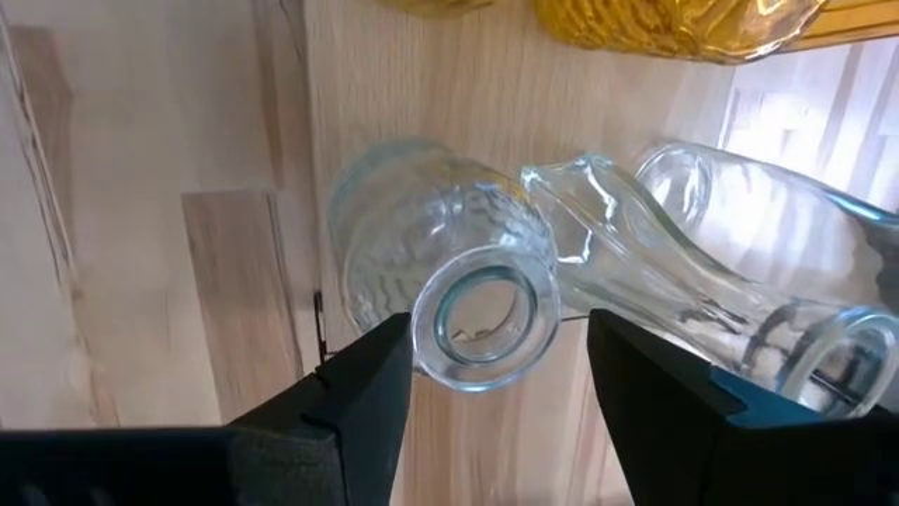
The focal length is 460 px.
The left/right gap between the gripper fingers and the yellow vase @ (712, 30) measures 5.3 cm right.
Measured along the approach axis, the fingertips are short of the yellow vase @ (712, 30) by 3.1 cm.
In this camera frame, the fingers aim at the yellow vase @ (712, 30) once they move up.
